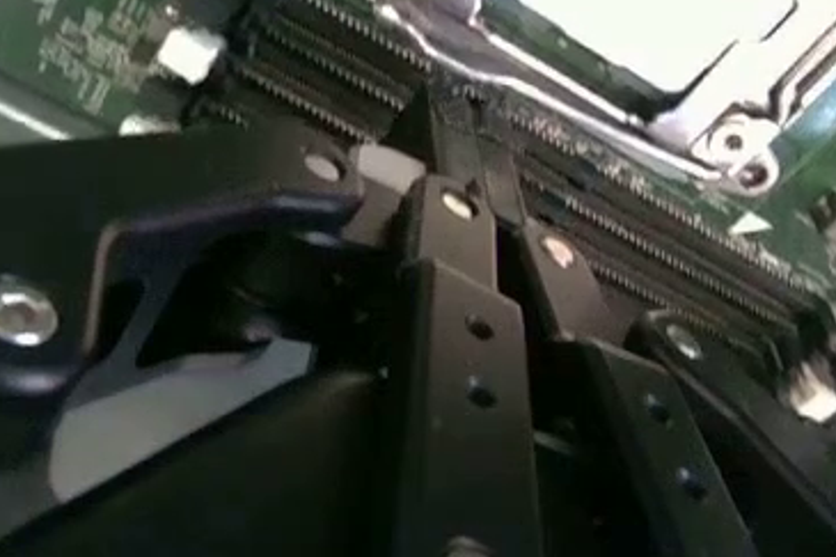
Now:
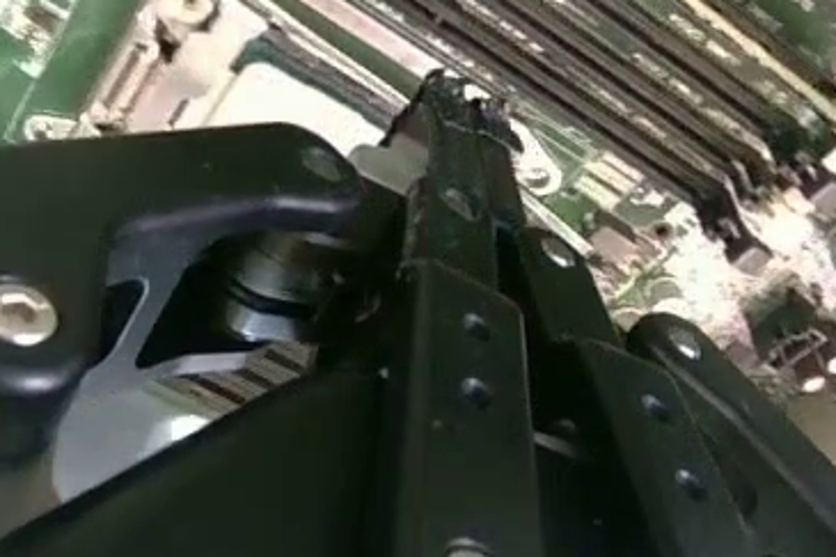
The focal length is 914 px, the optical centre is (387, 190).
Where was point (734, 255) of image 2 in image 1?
out of view
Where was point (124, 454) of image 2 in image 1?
hidden
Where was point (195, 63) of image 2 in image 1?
out of view
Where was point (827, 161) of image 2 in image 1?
out of view
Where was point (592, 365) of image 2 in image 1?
on the gripper
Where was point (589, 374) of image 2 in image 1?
on the gripper
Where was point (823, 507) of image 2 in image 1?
on the gripper
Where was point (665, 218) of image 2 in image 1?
out of view
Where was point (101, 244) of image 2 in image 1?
on the gripper
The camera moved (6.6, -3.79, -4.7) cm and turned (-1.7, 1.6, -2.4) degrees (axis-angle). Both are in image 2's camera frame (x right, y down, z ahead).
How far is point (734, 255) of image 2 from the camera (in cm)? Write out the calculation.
Same point in image 1: out of view, so can't triangulate
Depth by eye ≈ 18.4 cm
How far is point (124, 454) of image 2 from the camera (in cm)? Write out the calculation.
Same point in image 1: hidden, so can't triangulate
Depth by eye ≈ 23.4 cm
